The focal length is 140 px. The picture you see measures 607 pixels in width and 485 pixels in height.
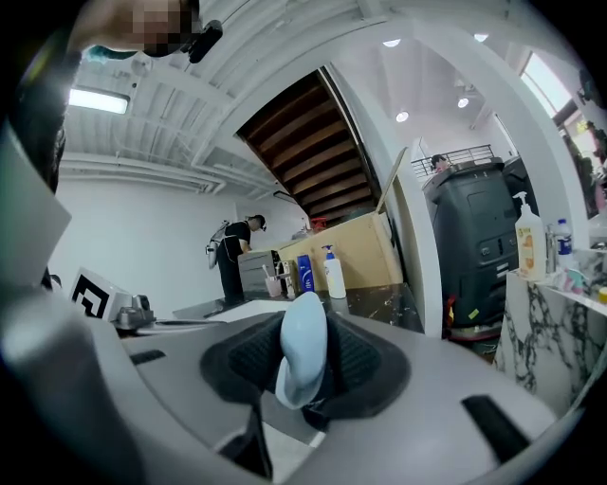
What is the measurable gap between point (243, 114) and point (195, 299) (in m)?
2.741

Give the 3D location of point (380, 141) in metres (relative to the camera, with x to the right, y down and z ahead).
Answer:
(0.461, -0.614, 0.712)

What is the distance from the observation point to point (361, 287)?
562 mm

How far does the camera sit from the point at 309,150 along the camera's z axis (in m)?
1.807

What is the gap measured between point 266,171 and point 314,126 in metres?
1.600

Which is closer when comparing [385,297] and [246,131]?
[385,297]

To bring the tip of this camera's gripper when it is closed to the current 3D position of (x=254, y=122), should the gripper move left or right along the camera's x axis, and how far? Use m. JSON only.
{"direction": "left", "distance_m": 0.682}

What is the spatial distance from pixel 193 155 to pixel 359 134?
268.5 cm

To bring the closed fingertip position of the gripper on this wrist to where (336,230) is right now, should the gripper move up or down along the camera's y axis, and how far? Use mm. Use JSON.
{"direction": "up", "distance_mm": 98}

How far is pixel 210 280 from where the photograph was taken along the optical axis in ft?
7.233

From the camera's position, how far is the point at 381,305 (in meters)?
0.354

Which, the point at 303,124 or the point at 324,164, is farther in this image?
the point at 324,164

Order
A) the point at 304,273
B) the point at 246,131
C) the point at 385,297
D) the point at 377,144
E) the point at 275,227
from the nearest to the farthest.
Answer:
the point at 385,297
the point at 304,273
the point at 377,144
the point at 246,131
the point at 275,227

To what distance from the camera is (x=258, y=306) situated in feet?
2.314

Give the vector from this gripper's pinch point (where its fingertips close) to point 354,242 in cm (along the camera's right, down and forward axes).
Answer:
(19.7, -5.2, 43.3)

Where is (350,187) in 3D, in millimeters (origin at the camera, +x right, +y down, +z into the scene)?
(741, -902, 2212)

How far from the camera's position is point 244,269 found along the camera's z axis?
134.6 centimetres

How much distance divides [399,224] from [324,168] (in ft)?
4.915

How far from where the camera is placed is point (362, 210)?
1431 mm

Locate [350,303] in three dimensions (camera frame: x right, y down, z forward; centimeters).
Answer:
(14.6, 20.0, 43.1)

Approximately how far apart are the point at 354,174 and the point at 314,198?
0.806 meters

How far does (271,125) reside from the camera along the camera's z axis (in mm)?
1547

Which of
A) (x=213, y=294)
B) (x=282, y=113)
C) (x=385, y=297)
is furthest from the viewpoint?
(x=213, y=294)

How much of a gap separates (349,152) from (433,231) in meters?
1.580

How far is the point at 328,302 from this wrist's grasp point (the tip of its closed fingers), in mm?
420

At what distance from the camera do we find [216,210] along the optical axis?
8.541ft
